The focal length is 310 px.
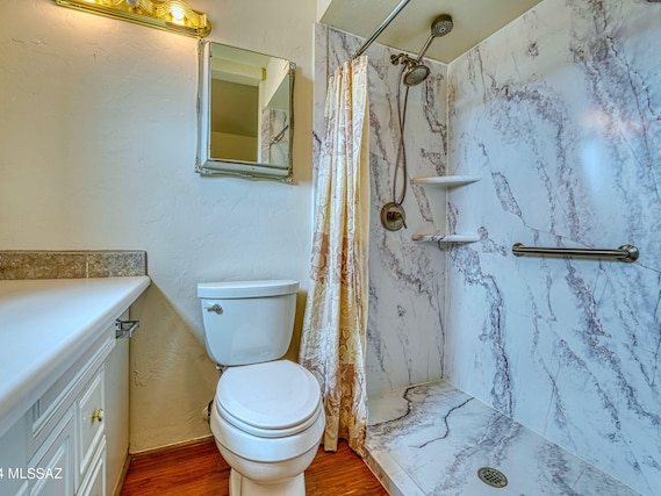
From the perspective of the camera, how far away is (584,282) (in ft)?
4.25

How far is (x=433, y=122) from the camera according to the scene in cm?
192

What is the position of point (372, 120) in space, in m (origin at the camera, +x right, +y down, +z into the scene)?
(0.23, -0.71, 1.74)

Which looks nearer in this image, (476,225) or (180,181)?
(180,181)

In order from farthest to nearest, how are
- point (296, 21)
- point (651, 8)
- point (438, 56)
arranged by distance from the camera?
1. point (438, 56)
2. point (296, 21)
3. point (651, 8)

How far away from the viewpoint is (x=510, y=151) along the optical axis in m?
1.58

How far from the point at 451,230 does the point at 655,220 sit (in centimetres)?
92

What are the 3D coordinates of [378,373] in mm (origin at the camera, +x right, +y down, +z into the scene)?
(271, 712, 1785)

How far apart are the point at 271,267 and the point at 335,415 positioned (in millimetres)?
733

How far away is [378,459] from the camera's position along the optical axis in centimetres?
129

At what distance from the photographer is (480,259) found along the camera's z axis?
68.8 inches

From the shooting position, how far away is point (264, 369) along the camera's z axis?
1.21 metres

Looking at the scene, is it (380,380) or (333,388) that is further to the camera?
(380,380)

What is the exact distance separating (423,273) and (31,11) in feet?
6.88

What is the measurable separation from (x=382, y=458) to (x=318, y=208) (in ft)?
3.62

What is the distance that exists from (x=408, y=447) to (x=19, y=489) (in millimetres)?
1303

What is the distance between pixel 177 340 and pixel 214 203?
0.64 m

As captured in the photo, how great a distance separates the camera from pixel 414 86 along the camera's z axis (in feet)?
6.03

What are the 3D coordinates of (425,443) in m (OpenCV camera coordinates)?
(0.42, 0.86, 1.39)

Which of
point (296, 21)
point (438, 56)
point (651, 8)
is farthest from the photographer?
point (438, 56)

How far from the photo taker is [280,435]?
893mm

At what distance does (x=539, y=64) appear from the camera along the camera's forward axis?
147 cm

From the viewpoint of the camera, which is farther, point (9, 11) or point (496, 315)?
point (496, 315)
